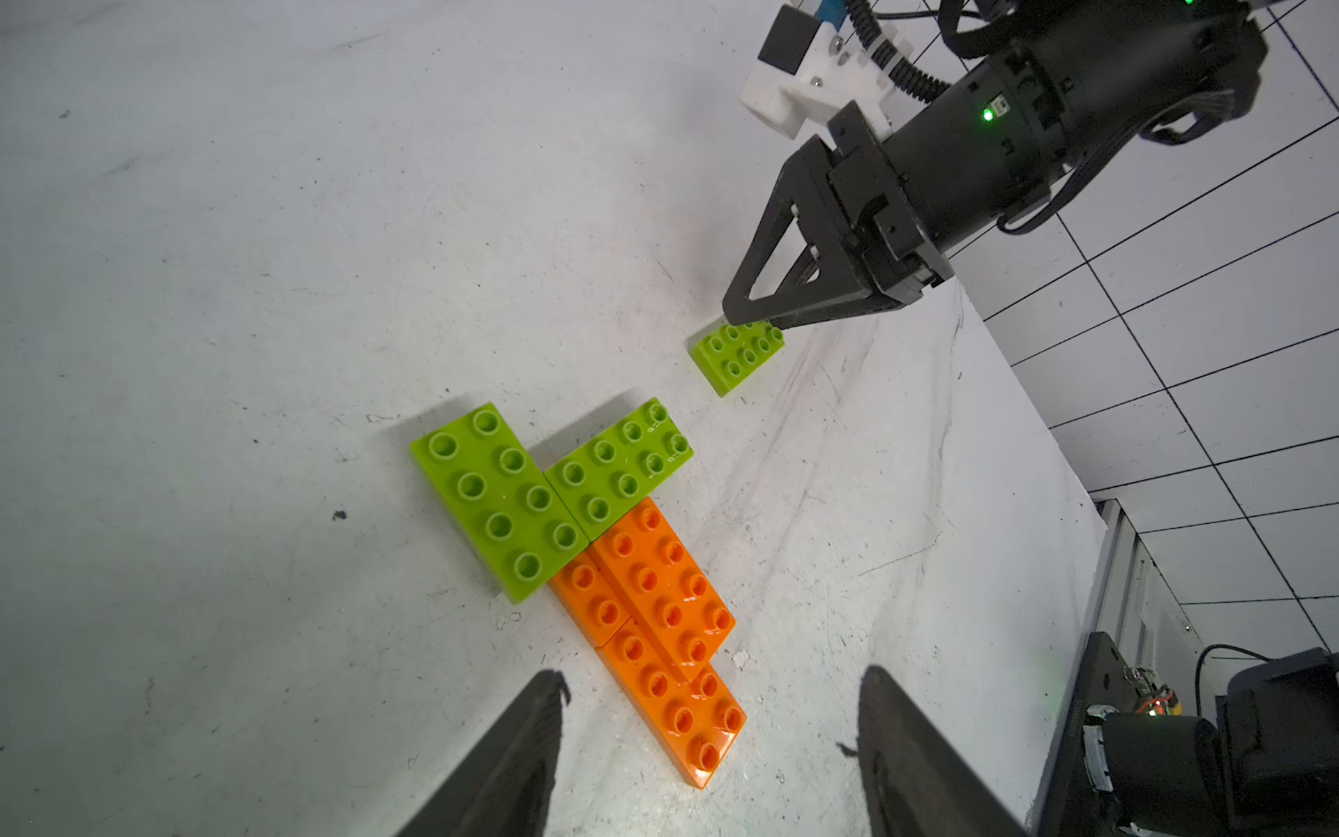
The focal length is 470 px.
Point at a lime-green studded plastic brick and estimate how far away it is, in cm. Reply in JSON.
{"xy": [476, 463], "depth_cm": 16.6}
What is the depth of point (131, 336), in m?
0.143
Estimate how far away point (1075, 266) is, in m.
0.475
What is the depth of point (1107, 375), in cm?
48.1
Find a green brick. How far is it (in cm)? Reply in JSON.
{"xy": [732, 350], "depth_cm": 27.3}
